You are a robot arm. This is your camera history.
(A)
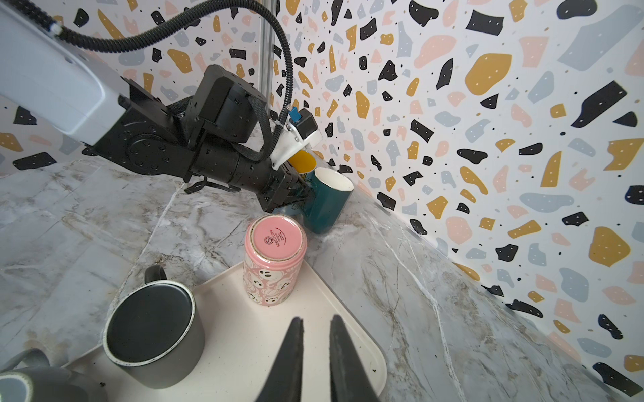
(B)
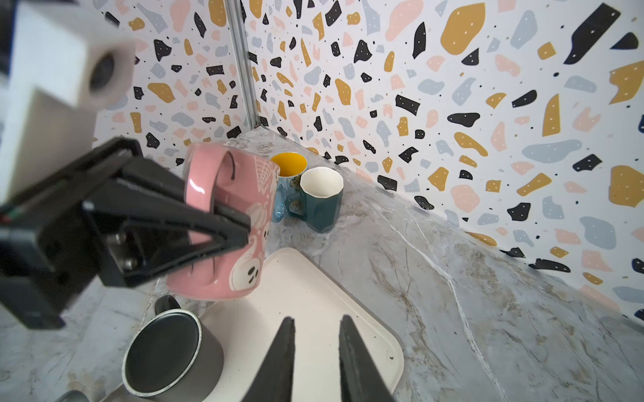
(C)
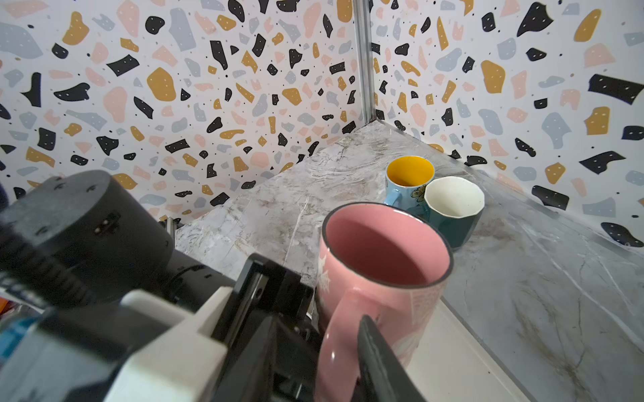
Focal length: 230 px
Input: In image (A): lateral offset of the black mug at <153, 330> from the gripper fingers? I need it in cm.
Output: 16.5 cm to the left
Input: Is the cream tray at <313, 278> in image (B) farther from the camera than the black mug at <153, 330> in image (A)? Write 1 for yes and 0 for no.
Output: 1
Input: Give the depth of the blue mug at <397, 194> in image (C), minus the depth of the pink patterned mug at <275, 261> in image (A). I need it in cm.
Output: 11.2 cm
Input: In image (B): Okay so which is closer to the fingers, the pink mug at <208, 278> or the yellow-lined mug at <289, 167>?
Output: the pink mug
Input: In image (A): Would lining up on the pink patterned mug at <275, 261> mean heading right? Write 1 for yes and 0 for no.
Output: 0
